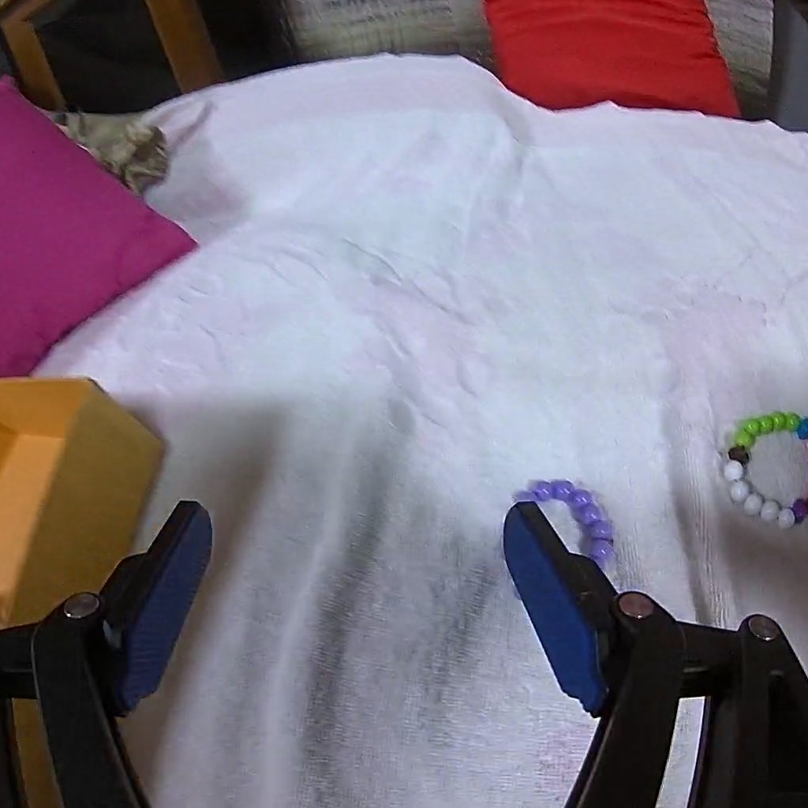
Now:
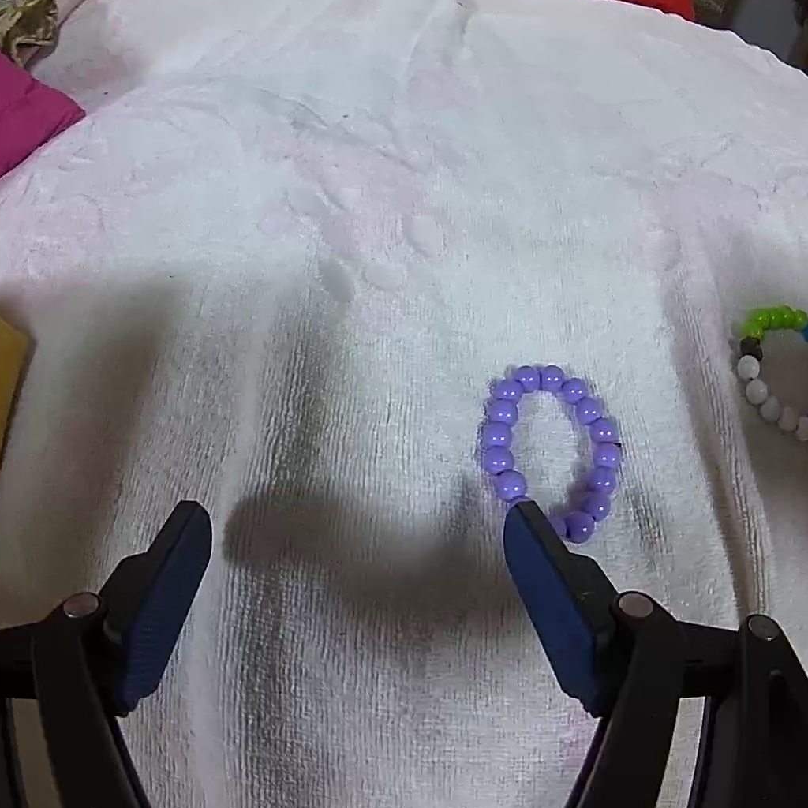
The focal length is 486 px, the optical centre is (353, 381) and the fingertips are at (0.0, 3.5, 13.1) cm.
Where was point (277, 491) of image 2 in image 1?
[349, 568]
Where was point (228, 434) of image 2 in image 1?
[318, 526]
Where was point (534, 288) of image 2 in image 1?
[556, 416]
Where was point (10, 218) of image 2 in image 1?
[139, 338]
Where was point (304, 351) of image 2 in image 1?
[375, 469]
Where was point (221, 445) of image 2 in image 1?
[312, 534]
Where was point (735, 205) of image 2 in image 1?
[740, 323]
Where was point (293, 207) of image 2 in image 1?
[372, 355]
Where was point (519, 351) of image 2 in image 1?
[541, 468]
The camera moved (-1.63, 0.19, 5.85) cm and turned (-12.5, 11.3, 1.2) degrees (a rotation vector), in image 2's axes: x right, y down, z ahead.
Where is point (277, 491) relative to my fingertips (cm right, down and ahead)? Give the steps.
In image 1: (349, 568)
Lens distortion: too large to triangulate
Depth by eye ≈ 13.9 cm
Right of the camera = (x - centre x) * depth / focal length = (277 - 353) * 13.9 / 486 = -2.2 cm
Down from the camera = (y - centre y) * depth / focal length = (491 - 381) * 13.9 / 486 = 3.1 cm
From the fingertips = (right, down, depth) - fingertips = (-2.2, 3.1, 13.9) - (0.0, 3.5, 13.1) = (-2.2, -0.4, 0.8) cm
Would closing now pinch that exact spot? maybe
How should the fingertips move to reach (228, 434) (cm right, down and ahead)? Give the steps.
In image 1: (318, 526)
Lens distortion: too large to triangulate
Depth by eye ≈ 14.8 cm
Right of the camera = (x - centre x) * depth / focal length = (228 - 353) * 14.8 / 486 = -3.8 cm
Down from the camera = (y - centre y) * depth / focal length = (434 - 381) * 14.8 / 486 = 1.6 cm
From the fingertips = (right, down, depth) - fingertips = (-3.8, 1.6, 14.8) - (0.0, 3.5, 13.1) = (-3.8, -1.9, 1.7) cm
Would closing now pinch that exact spot? no
